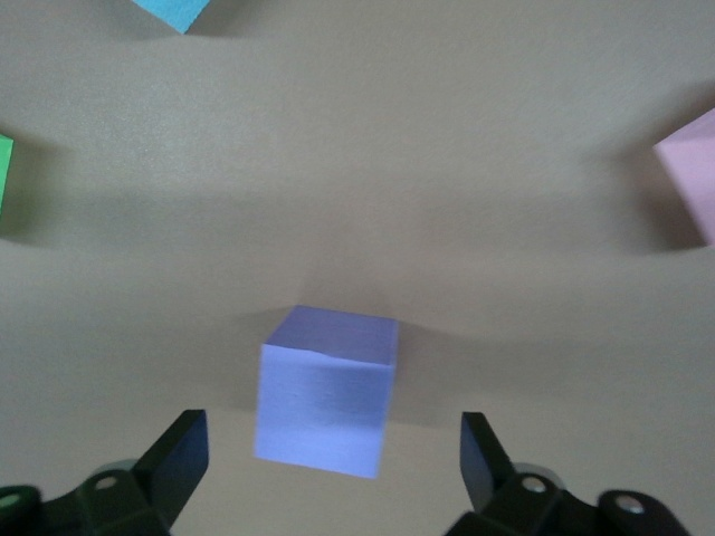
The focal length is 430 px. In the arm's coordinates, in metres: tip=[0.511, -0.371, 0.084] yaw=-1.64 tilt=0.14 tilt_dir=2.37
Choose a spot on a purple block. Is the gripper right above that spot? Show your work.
Purple block: pixel (329, 390)
Where the gripper would land: (344, 397)
Offset right in the image ≈ -0.007 m
Offset up in the image ≈ 0.003 m
Image right, in the arm's axes = (cos(yaw), sin(yaw)) = (cos(-1.64), sin(-1.64)) = (-0.069, -0.998)
Image up, in the arm's axes = (-sin(yaw), cos(yaw)) = (0.998, -0.069)
Move = offset right × image right + offset up × image up = -0.007 × (-0.069, -0.998) + 0.003 × (0.998, -0.069) = (0.003, 0.007) m
Goal = tip + move = (0.511, -0.371) + (0.003, 0.007) = (0.514, -0.364) m
Distance to move = √(0.003² + 0.007²) = 0.008 m
Lined up (within 0.02 m)? 0.008 < 0.02, so yes
